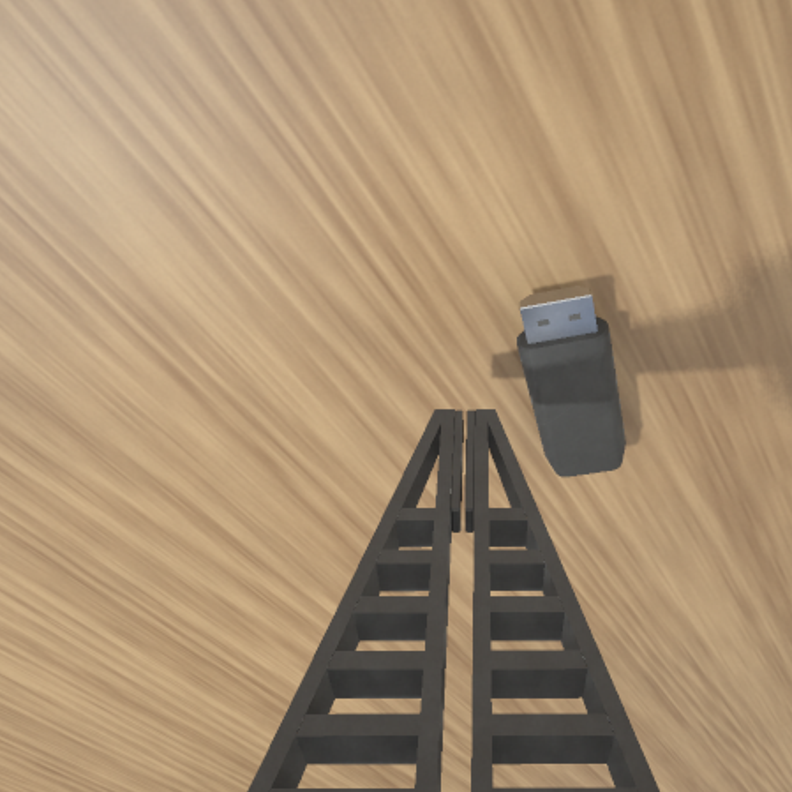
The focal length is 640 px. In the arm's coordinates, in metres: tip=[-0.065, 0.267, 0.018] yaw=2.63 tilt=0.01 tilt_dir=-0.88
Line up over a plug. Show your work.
Plug: pixel (572, 381)
Going straight down, the gripper lands at: (467, 372)
Offset right in the picture: about 0.023 m
Offset up in the picture: about 0.005 m
Picture right, in the arm's axes = (cos(yaw), sin(yaw)) = (cos(2.63), sin(2.63)) = (-0.872, 0.490)
Picture up, in the arm's axes = (-sin(yaw), cos(yaw)) = (-0.490, -0.872)
Move = offset right * picture right + offset up * picture up = 0.023 * (-0.872, 0.490) + 0.005 * (-0.490, -0.872) = (-0.023, 0.007) m
Goal = tip + move = (-0.065, 0.267) + (-0.023, 0.007) = (-0.088, 0.274) m
Distance to move = sqrt((-0.023)^2 + 0.007^2) = 0.024 m
Lined up already (within 0.02 m)? 0.024 >= 0.02, so no
